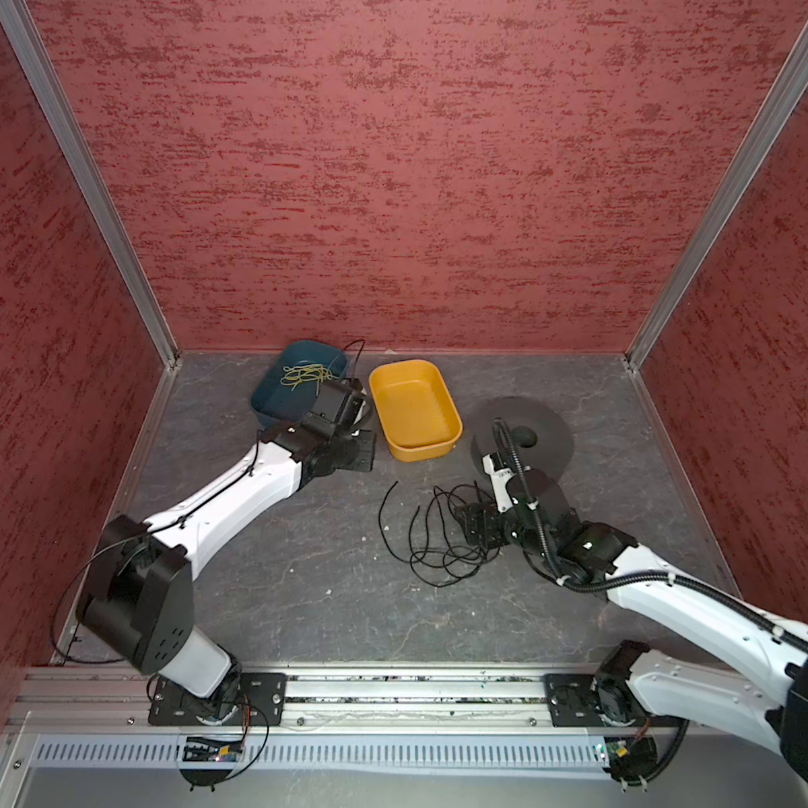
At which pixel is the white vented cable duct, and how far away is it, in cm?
(268, 757), 72.0 cm
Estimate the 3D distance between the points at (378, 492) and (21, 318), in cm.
68.1
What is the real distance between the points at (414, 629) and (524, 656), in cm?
18.5
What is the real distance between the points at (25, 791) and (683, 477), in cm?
129.9
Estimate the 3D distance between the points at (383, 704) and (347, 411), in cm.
47.9
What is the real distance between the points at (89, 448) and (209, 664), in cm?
52.9
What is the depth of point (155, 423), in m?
1.143
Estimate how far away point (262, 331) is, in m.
1.232
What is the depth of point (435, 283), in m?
1.097
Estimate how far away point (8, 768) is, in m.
0.708
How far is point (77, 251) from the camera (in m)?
0.905
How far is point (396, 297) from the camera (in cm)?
113.0
